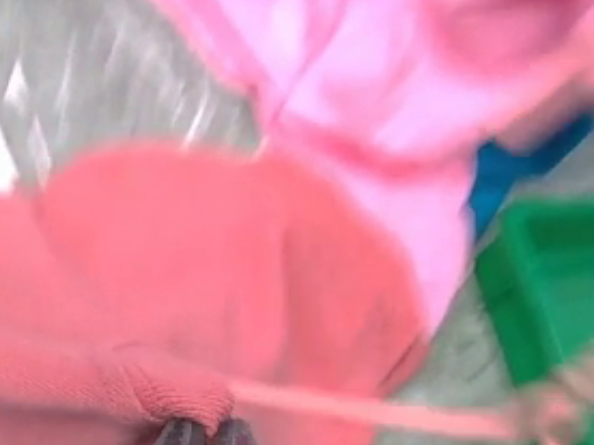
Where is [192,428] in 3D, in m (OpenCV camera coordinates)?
(-0.017, 0.033, 0.131)

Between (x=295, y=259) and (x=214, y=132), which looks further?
(x=214, y=132)

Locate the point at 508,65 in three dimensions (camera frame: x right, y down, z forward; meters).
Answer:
(0.117, -0.085, 0.488)

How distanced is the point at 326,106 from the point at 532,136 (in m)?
0.14

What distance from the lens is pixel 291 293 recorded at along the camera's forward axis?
1.456ft

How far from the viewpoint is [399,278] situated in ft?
1.59

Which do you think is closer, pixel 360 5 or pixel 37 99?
pixel 37 99

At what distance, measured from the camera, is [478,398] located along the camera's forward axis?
1.711 ft

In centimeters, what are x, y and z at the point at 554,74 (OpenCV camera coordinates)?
(13.9, -7.9, 47.8)

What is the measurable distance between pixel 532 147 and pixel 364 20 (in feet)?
0.45

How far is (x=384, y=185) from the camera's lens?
53.8cm

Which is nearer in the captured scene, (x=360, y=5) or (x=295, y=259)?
(x=295, y=259)

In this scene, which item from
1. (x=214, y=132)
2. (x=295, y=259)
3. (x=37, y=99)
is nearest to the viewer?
(x=295, y=259)

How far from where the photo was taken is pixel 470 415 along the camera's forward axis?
50.0 cm

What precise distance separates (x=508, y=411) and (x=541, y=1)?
0.24 metres

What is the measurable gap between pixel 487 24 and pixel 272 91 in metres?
0.14

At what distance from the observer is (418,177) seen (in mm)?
542

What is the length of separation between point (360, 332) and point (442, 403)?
0.09m

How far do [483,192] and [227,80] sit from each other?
7.15 inches

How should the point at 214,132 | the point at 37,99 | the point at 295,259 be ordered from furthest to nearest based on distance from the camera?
the point at 214,132 → the point at 37,99 → the point at 295,259

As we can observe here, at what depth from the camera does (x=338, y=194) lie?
19.63 inches

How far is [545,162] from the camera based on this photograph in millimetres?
576

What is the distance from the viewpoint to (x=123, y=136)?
50.6cm
